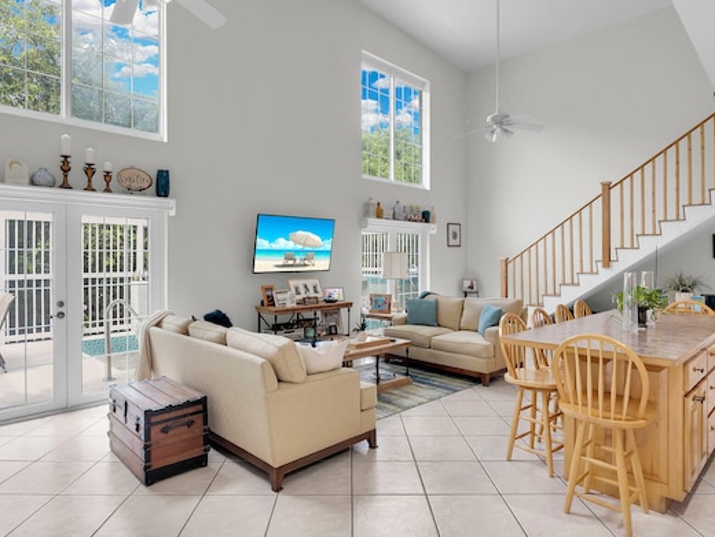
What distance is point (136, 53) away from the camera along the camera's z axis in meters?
4.78

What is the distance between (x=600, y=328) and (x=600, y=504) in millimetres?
1232

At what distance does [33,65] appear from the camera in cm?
411

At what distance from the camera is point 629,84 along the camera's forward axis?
737cm

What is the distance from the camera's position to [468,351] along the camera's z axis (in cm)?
547

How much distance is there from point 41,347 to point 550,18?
8036 mm

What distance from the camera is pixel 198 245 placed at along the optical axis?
5.12 meters

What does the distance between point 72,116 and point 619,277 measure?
7.29 m

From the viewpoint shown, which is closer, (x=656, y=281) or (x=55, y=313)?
(x=55, y=313)

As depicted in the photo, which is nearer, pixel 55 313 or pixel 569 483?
pixel 569 483

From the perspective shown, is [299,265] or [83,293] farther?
[299,265]

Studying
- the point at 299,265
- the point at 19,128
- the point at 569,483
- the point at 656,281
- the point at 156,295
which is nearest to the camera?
the point at 569,483

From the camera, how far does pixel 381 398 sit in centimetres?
484

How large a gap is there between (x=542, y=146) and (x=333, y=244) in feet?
14.2

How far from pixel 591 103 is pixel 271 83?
532 centimetres

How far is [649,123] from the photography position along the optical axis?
23.7 ft

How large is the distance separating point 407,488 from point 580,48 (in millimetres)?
7784

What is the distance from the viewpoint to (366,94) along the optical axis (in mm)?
7383

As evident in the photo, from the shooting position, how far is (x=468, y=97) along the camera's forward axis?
30.2 ft

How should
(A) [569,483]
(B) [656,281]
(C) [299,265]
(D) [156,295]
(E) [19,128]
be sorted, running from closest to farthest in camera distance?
(A) [569,483]
(E) [19,128]
(D) [156,295]
(C) [299,265]
(B) [656,281]

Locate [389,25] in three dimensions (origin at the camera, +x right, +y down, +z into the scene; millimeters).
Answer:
(517, -3924, 7453)

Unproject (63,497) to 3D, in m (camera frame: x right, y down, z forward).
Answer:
(-1.78, 1.39, 2.80)

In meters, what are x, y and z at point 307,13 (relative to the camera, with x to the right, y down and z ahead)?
(-0.68, -3.45, 6.19)
